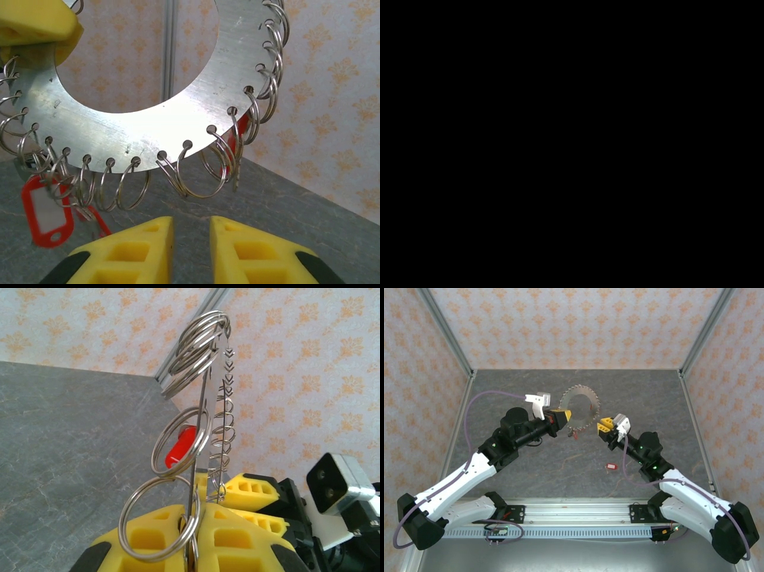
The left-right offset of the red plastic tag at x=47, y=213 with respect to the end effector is 0.083 m left.
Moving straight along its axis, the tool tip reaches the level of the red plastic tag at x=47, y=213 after 0.031 m.
